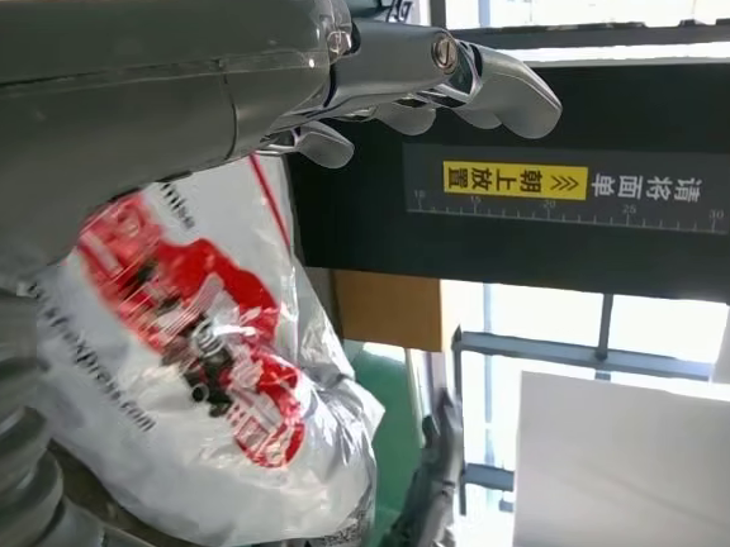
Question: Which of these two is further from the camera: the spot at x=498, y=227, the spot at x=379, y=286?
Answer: the spot at x=379, y=286

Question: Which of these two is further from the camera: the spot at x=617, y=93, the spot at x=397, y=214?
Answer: the spot at x=397, y=214

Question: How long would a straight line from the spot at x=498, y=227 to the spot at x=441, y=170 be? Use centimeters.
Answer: 5.3 cm

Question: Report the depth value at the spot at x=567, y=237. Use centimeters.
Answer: 33.7 cm

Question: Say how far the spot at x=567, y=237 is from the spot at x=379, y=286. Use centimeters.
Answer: 19.9 cm

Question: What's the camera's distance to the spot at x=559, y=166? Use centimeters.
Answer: 31.8 cm

